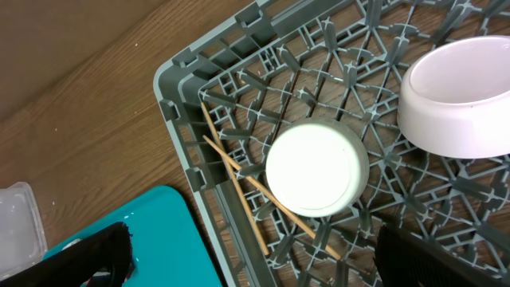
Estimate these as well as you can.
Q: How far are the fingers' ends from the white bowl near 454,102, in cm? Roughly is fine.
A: My estimate: 21 cm.
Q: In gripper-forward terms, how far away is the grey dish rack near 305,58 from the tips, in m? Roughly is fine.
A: The grey dish rack near 305,58 is 0.30 m ahead.
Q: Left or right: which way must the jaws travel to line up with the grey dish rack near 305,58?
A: Hmm, right.
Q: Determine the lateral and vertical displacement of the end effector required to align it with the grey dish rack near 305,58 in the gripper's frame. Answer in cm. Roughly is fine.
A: It's 7 cm to the right and 3 cm up.
